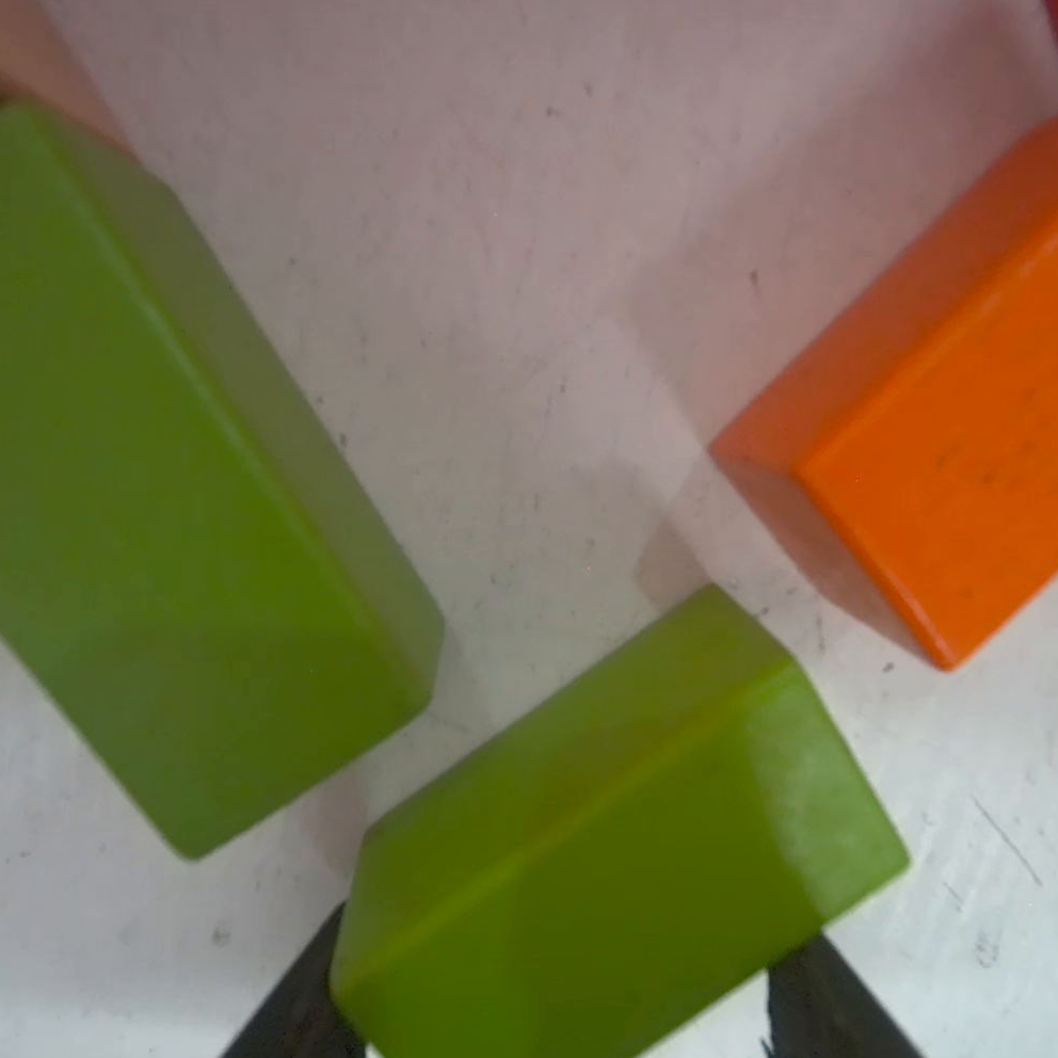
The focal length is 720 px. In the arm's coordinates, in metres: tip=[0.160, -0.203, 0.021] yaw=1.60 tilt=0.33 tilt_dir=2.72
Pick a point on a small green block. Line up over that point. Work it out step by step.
Small green block: pixel (618, 872)
Where the gripper would land: (559, 944)
Error right in the image ~ 0.005 m
Error up in the image ~ 0.018 m
Image right, in the arm's axes = (cos(yaw), sin(yaw)) = (cos(1.60), sin(1.60)) = (-0.029, 1.000)
Image up, in the arm's axes = (-sin(yaw), cos(yaw)) = (-1.000, -0.029)
Move = error right * image right + error up * image up = 0.005 * (-0.029, 1.000) + 0.018 * (-1.000, -0.029) = (-0.018, 0.004) m
Goal = tip + move = (0.160, -0.203) + (-0.018, 0.004) = (0.142, -0.199) m
Distance to move = sqrt((-0.018)**2 + 0.004**2) = 0.018 m
Lined up before the move (within 0.02 m)? 0.018 < 0.02, so yes
